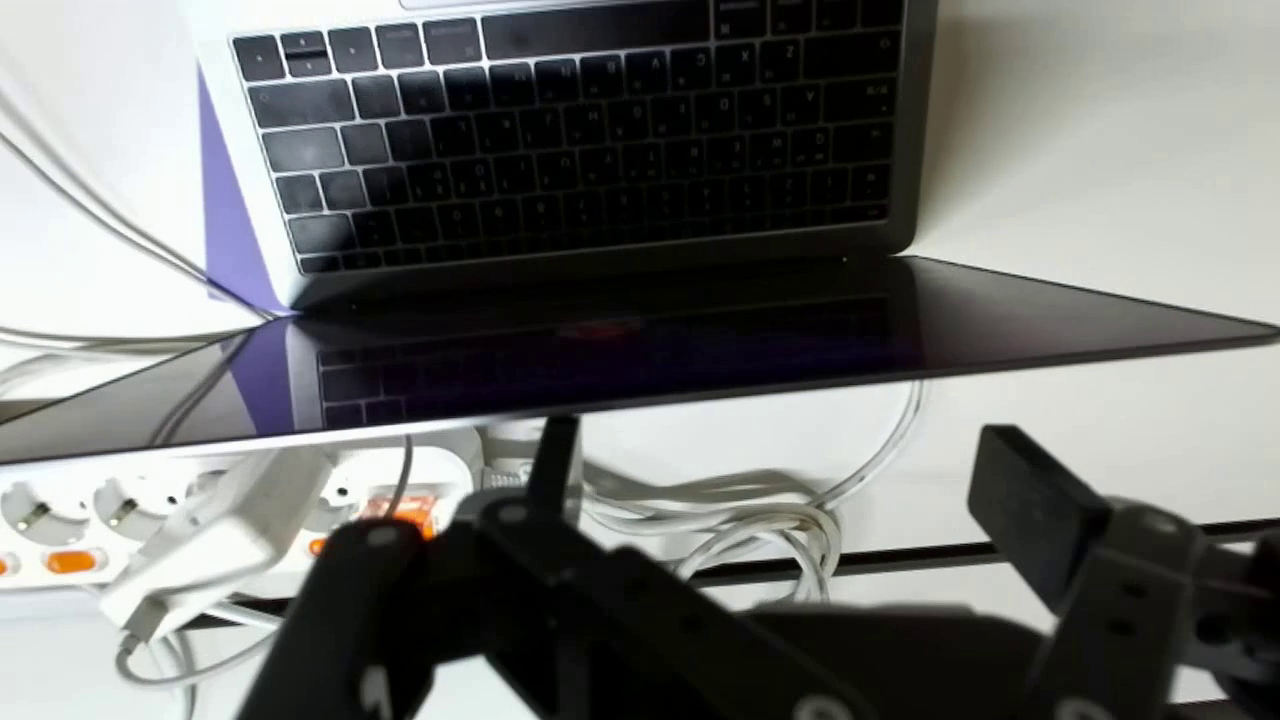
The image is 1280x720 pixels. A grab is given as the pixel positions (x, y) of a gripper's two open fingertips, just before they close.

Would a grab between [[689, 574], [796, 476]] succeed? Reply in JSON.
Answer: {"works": true}

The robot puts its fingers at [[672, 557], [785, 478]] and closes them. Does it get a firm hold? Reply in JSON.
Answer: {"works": true}

